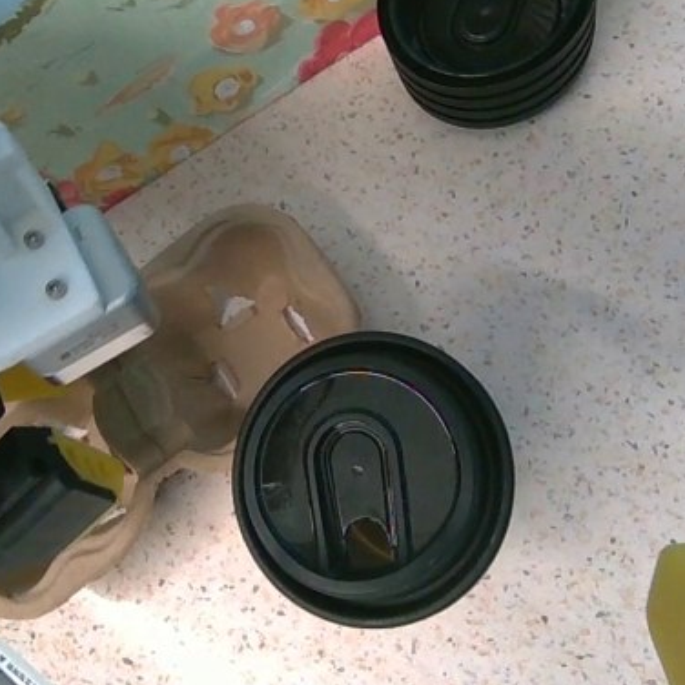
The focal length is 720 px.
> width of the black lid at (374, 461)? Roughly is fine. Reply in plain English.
To grasp the black lid at (374, 461), the gripper must open about 8cm.
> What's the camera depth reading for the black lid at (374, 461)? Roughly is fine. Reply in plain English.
The black lid at (374, 461) lies at roughly 21cm from the camera.
